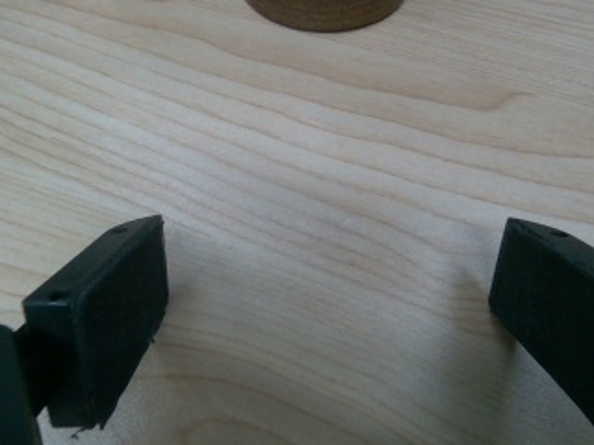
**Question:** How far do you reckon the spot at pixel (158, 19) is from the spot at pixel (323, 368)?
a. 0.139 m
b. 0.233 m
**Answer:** a

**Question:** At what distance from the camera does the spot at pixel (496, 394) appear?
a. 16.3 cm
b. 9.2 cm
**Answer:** b

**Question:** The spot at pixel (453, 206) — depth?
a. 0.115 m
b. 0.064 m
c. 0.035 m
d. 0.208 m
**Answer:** a

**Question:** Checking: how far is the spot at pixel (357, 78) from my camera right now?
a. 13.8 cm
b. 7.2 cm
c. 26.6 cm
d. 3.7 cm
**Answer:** a

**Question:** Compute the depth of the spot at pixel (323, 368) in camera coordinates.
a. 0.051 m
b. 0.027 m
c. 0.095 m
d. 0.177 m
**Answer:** c

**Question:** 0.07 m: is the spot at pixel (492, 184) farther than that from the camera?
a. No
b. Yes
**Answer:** b

